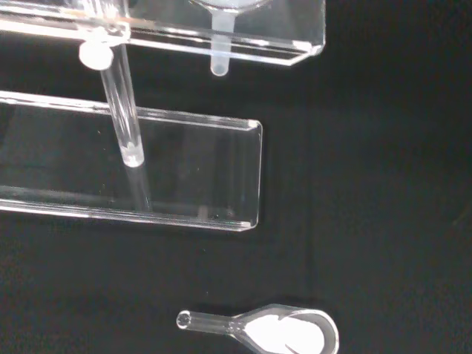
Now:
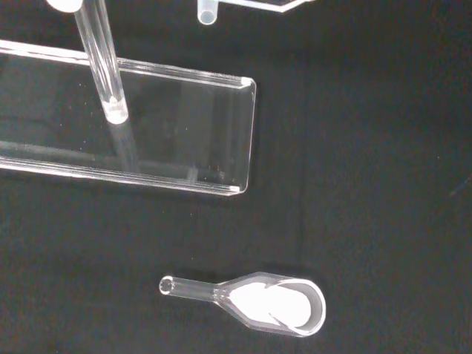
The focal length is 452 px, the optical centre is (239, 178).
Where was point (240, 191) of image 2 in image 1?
[251, 226]
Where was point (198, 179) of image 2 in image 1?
[209, 217]
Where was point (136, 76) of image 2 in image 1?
[150, 122]
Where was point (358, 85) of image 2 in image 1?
[357, 124]
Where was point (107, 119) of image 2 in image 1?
[125, 163]
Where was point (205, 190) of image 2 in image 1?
[217, 226]
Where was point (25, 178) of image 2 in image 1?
[48, 220]
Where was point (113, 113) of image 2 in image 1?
[131, 157]
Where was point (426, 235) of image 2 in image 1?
[431, 264]
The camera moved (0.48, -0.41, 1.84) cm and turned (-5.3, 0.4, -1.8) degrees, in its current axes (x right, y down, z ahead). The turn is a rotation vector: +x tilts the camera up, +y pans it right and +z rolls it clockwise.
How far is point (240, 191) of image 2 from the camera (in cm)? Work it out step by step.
In image 1: (251, 226)
Lens distortion: small
Without the rotation = (251, 226) rotated by (5.3, -0.4, 1.8) degrees = (247, 184)
Parallax in x = 247 - 240 = 7 px, too small to triangulate
Depth by eye ~ 32.8 cm
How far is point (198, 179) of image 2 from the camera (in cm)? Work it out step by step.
In image 1: (209, 217)
Lens distortion: small
Without the rotation = (209, 217) rotated by (5.3, -0.4, 1.8) degrees = (205, 174)
Parallax in x = 205 - 198 = 7 px, too small to triangulate
Depth by eye ~ 32.6 cm
